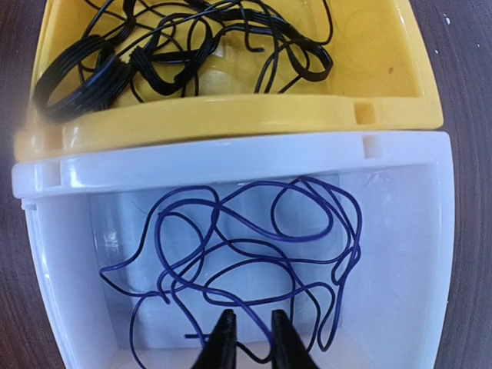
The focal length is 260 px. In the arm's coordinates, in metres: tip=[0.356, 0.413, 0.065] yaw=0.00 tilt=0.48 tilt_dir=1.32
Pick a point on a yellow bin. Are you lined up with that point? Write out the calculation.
Yellow bin: pixel (380, 84)
Spot straight below the gripper: (242, 284)
Gap right in the picture ≈ 0.052 m
Gap up in the picture ≈ 0.093 m
Picture right, in the arm's axes = (cos(yaw), sin(yaw)) = (cos(0.00), sin(0.00)) = (1.000, 0.000)
Picture up, in the arm's axes = (-sin(yaw), cos(yaw)) = (0.000, 1.000)
Move = gap right * picture right + gap up * picture up = 0.052 * (1.000, 0.000) + 0.093 * (0.000, 1.000) = (0.052, 0.093) m
Target = tip + move = (0.356, 0.413) + (0.052, 0.093) = (0.408, 0.506) m
Distance to move = sqrt(0.052^2 + 0.093^2) = 0.107 m
Lined up (within 0.02 m)? 0.107 >= 0.02, so no
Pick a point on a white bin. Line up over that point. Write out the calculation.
White bin: pixel (86, 203)
Spot straight below the gripper: (242, 284)
Gap right in the picture ≈ -0.089 m
Gap up in the picture ≈ 0.046 m
Picture right, in the arm's axes = (cos(yaw), sin(yaw)) = (cos(0.00), sin(0.00)) = (1.000, 0.000)
Picture up, in the arm's axes = (-sin(yaw), cos(yaw)) = (0.000, 1.000)
Move = gap right * picture right + gap up * picture up = -0.089 * (1.000, 0.000) + 0.046 * (0.000, 1.000) = (-0.089, 0.046) m
Target = tip + move = (0.356, 0.413) + (-0.089, 0.046) = (0.267, 0.459) m
Distance to move = sqrt((-0.089)^2 + 0.046^2) = 0.100 m
Lined up to begin with (within 0.02 m)? 0.100 >= 0.02, so no
